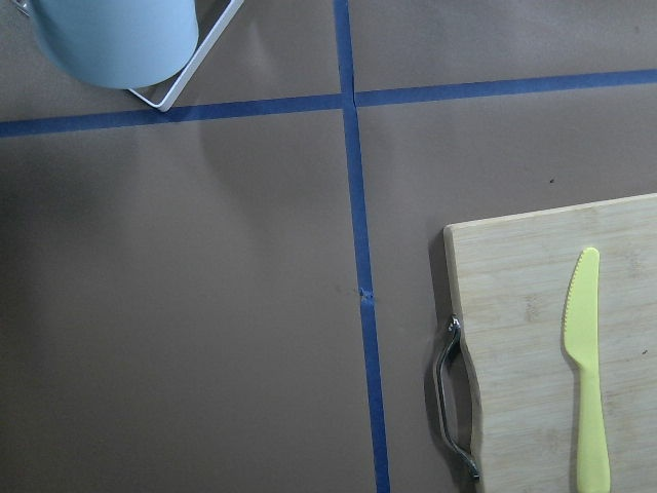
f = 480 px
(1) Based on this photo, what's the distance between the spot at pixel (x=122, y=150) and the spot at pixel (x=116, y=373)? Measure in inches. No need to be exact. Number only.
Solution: 6
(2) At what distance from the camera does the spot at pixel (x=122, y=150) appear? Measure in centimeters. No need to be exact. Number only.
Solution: 31
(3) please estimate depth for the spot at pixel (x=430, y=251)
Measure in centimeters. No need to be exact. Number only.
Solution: 32
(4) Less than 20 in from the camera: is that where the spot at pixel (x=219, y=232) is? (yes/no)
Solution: yes
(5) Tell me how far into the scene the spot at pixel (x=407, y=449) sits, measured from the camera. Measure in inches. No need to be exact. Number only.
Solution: 13
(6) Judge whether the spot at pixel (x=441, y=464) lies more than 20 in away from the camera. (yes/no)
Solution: no
